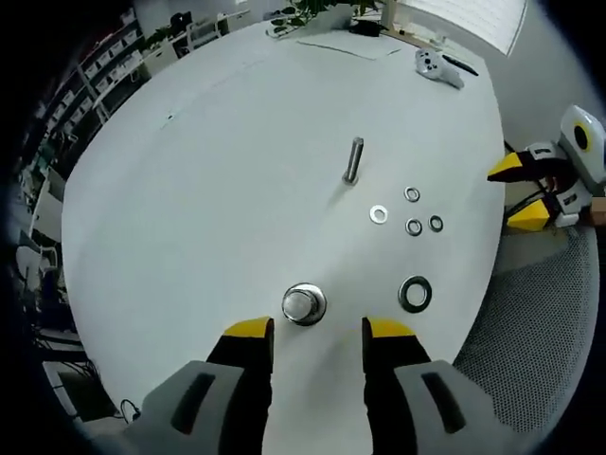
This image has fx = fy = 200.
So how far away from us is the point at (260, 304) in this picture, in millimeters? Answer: I'd estimate 168 millimeters.
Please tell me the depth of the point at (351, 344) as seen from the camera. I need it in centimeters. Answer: Somewhere near 15.5 centimeters.
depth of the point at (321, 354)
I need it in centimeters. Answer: 15.2 centimeters, roughly.
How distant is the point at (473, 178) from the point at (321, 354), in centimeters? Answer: It's about 29.7 centimeters.
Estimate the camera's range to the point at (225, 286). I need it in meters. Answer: The point at (225, 286) sits about 0.174 meters away.
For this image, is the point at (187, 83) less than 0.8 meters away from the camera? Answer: yes
